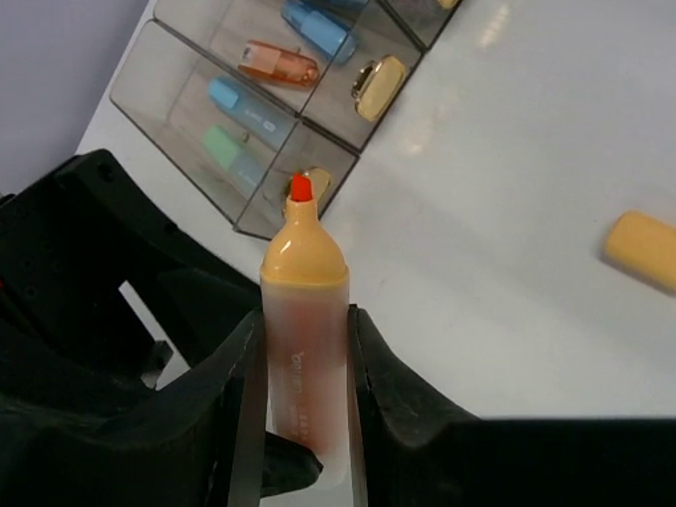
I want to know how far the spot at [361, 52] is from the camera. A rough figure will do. ~31 centimeters
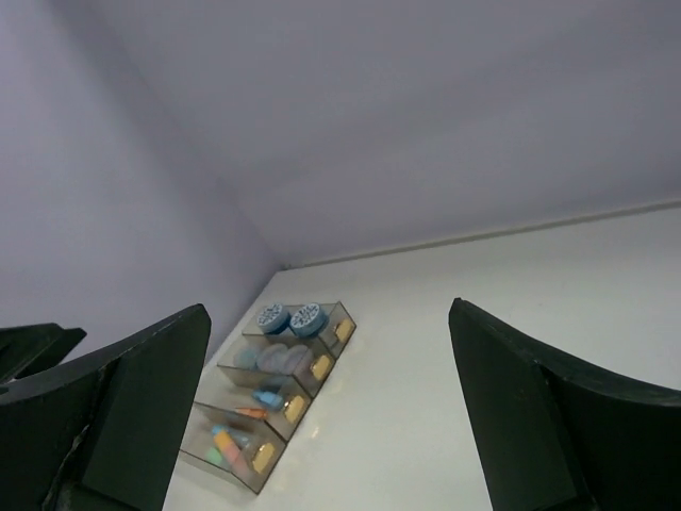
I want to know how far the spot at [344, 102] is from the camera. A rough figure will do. ~78 centimeters
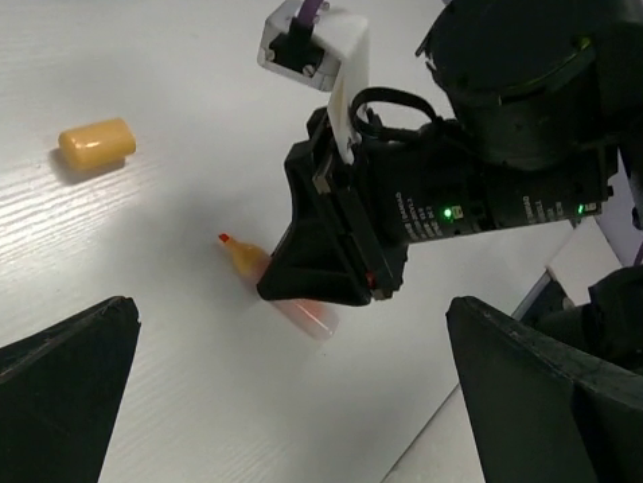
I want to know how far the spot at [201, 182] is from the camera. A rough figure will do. ~36 centimeters
